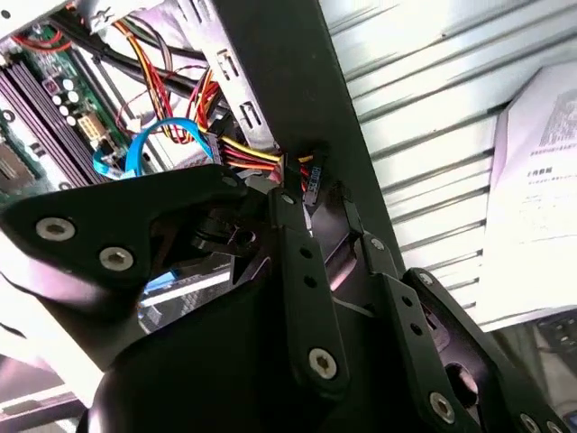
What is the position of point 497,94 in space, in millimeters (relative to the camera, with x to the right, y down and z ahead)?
(188, -108, 317)

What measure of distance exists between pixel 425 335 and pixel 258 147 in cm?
10.9

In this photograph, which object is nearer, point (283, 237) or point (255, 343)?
point (255, 343)

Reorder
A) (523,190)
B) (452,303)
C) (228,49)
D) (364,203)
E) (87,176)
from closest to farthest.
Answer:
(452,303)
(228,49)
(364,203)
(87,176)
(523,190)

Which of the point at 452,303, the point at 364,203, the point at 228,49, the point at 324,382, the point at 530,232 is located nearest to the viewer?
the point at 324,382

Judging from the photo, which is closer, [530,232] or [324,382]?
[324,382]

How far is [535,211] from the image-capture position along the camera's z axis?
0.375 metres

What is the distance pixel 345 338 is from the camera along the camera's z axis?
0.268 feet

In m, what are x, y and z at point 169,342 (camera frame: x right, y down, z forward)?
(-0.021, 0.023, 0.063)

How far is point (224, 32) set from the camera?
0.450 ft

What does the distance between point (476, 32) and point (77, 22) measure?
11.78 inches

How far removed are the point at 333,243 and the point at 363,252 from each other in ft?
0.056

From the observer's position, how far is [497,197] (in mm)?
366

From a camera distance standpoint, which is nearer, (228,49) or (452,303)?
(452,303)

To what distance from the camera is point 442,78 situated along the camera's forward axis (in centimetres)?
30.9

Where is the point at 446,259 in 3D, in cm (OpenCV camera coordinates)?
(18.5, 5.2, 41.2)

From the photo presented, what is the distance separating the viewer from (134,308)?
0.237ft

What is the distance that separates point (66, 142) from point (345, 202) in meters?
0.286

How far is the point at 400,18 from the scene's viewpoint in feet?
0.929

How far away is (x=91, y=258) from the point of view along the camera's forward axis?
0.066m

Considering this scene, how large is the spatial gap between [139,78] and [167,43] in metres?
0.053

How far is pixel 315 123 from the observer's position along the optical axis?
0.154m
